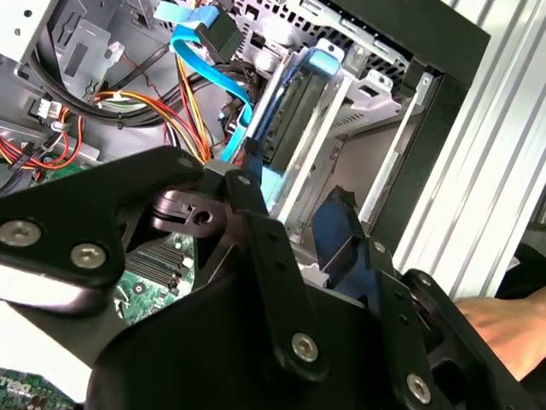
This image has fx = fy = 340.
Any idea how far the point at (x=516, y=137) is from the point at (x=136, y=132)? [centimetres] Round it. 44
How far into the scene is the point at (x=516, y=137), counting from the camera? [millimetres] 413
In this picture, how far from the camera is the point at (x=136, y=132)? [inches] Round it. 13
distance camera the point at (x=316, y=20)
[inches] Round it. 7
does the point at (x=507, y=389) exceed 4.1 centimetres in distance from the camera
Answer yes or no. yes
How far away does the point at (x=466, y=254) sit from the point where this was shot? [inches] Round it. 16
